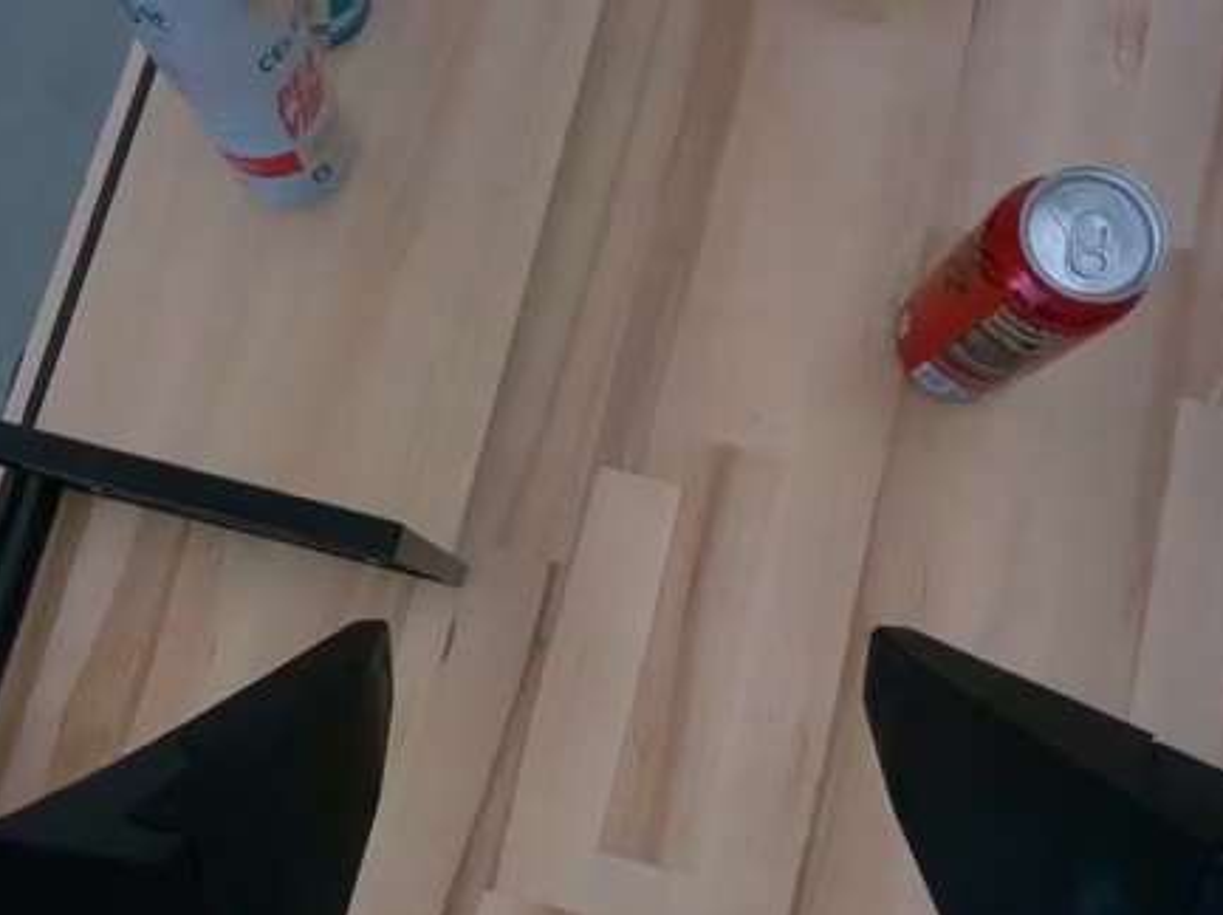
**What's the end-to-end length of the can located at <1046, 278> in cm?**
12.1

**What gripper opening do I need for the can located at <1046, 278> in cm?**
6.1

**distance camera the can located at <1046, 278>
Use cm.**
33.5

